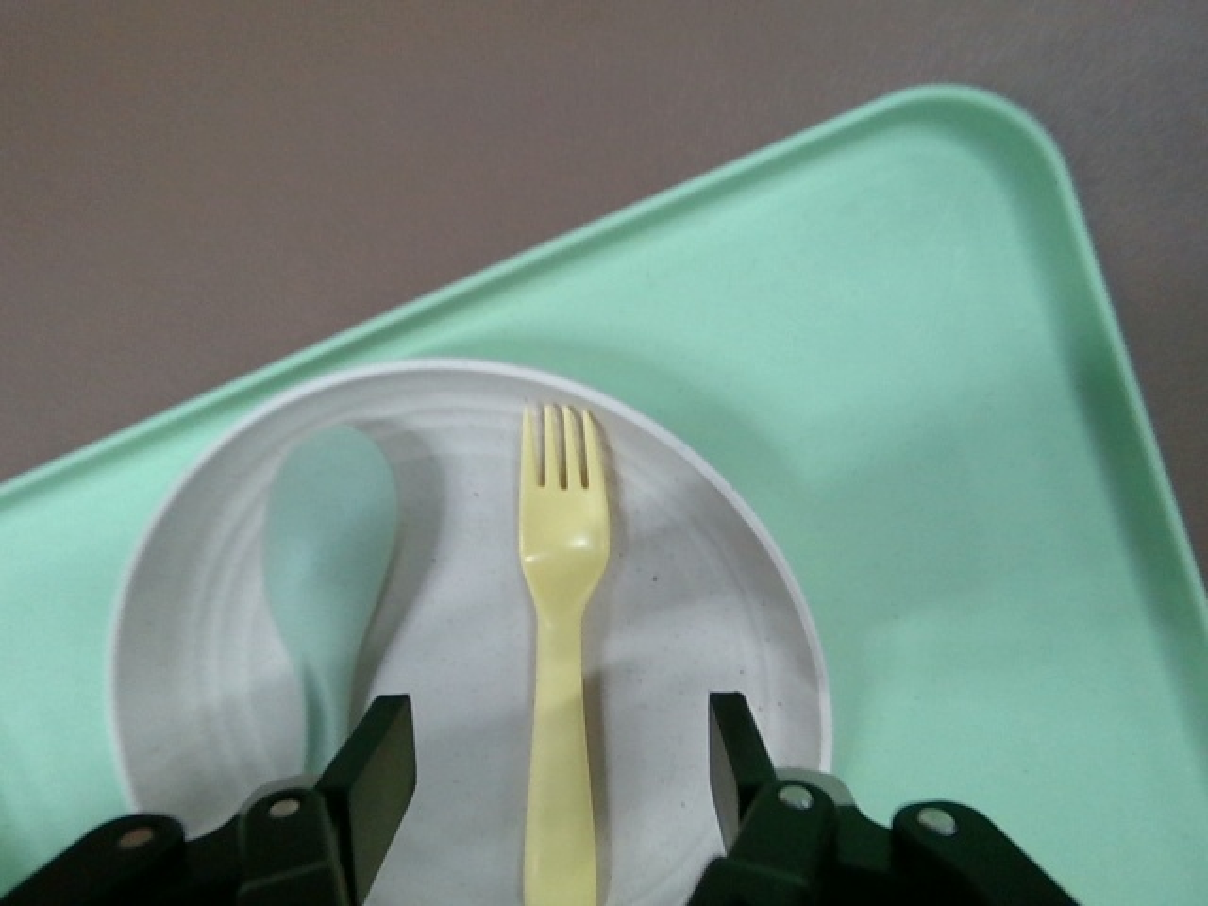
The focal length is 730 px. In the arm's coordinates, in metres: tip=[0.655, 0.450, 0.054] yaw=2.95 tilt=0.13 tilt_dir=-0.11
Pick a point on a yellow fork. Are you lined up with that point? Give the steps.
Yellow fork: at (563, 606)
Spot straight below the gripper: (590, 642)
Gap right in the picture: about -0.006 m
Gap up in the picture: about 0.012 m
Picture right, in the arm's axes = (cos(yaw), sin(yaw)) = (cos(2.95), sin(2.95)) = (-0.982, 0.190)
Picture up, in the arm's axes = (-sin(yaw), cos(yaw)) = (-0.190, -0.982)
Move = gap right * picture right + gap up * picture up = -0.006 * (-0.982, 0.190) + 0.012 * (-0.190, -0.982) = (0.004, -0.013) m
Target = tip + move = (0.655, 0.450) + (0.004, -0.013) = (0.659, 0.437) m
Length of the move = sqrt(0.004^2 + (-0.013)^2) = 0.014 m
Lined up (within 0.02 m)? 0.014 < 0.02, so yes
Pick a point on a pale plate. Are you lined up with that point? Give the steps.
Pale plate: at (727, 587)
Spot straight below the gripper: (590, 642)
Gap right in the picture: about 0.038 m
Gap up in the picture: about 0.018 m
Picture right, in the arm's axes = (cos(yaw), sin(yaw)) = (cos(2.95), sin(2.95)) = (-0.982, 0.190)
Picture up, in the arm's axes = (-sin(yaw), cos(yaw)) = (-0.190, -0.982)
Move = gap right * picture right + gap up * picture up = 0.038 * (-0.982, 0.190) + 0.018 * (-0.190, -0.982) = (-0.041, -0.010) m
Target = tip + move = (0.655, 0.450) + (-0.041, -0.010) = (0.614, 0.440) m
Length of the move = sqrt((-0.041)^2 + (-0.010)^2) = 0.042 m
Lined up (within 0.02 m)? 0.042 >= 0.02, so no
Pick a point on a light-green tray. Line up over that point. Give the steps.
Light-green tray: at (908, 357)
Spot straight below the gripper: (590, 642)
Gap right in the picture: about 0.087 m
Gap up in the picture: about 0.080 m
Picture right, in the arm's axes = (cos(yaw), sin(yaw)) = (cos(2.95), sin(2.95)) = (-0.982, 0.190)
Picture up, in the arm's axes = (-sin(yaw), cos(yaw)) = (-0.190, -0.982)
Move = gap right * picture right + gap up * picture up = 0.087 * (-0.982, 0.190) + 0.080 * (-0.190, -0.982) = (-0.101, -0.062) m
Target = tip + move = (0.655, 0.450) + (-0.101, -0.062) = (0.554, 0.388) m
Length of the move = sqrt((-0.101)^2 + (-0.062)^2) = 0.119 m
Lined up to begin with (within 0.02 m)? 0.119 >= 0.02, so no
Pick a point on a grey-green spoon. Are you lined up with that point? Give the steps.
Grey-green spoon: at (331, 548)
Spot straight below the gripper: (590, 642)
Gap right in the picture: about -0.065 m
Gap up in the picture: about 0.032 m
Picture right, in the arm's axes = (cos(yaw), sin(yaw)) = (cos(2.95), sin(2.95)) = (-0.982, 0.190)
Picture up, in the arm's axes = (-sin(yaw), cos(yaw)) = (-0.190, -0.982)
Move = gap right * picture right + gap up * picture up = -0.065 * (-0.982, 0.190) + 0.032 * (-0.190, -0.982) = (0.058, -0.044) m
Target = tip + move = (0.655, 0.450) + (0.058, -0.044) = (0.713, 0.406) m
Length of the move = sqrt(0.058^2 + (-0.044)^2) = 0.073 m
Lined up (within 0.02 m)? 0.073 >= 0.02, so no
